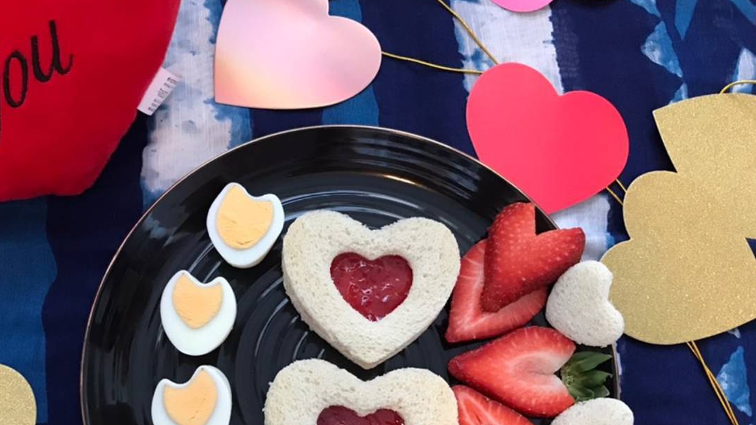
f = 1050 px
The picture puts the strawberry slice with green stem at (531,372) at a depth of 440 mm.
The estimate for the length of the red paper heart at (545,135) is 80 mm.
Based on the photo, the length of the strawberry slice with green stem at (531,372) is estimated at 67 mm.
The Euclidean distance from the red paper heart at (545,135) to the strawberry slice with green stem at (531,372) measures 127 mm.
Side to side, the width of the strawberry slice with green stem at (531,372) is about 37 mm.
